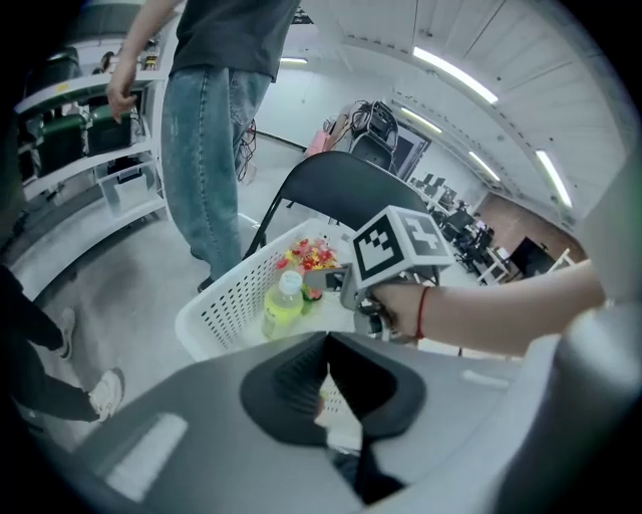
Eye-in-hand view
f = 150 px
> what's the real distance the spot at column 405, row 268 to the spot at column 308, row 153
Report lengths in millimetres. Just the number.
1665
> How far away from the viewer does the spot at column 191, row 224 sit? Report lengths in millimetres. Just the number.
420
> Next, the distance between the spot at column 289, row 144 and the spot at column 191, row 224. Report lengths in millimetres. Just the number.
4477
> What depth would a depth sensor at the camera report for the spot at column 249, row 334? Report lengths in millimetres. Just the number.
300
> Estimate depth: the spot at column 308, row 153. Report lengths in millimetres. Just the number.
1361
